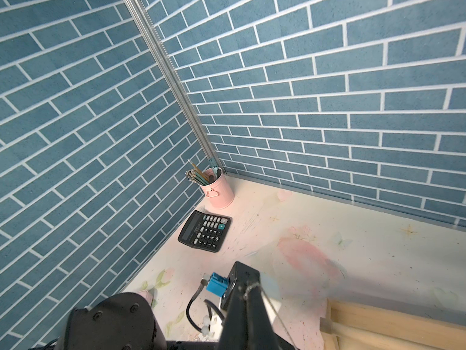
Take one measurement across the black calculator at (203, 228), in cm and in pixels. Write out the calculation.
Physical size ≈ 11.4 cm
Edge pixels: (199, 248), (208, 213)
Size in pixels = √((208 − 199)² + (248 − 213)²) = 36 px
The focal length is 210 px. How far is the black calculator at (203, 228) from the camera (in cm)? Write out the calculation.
Distance = focal length × physical size / size in pixels = 210 × 11.4 / 36 = 66.5 cm
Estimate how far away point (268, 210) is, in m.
0.679
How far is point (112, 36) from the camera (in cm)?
58.0
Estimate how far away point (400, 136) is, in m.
0.424
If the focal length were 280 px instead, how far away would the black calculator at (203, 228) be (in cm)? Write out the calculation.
Distance = focal length × physical size / size in pixels = 280 × 11.4 / 36 = 88.7 cm
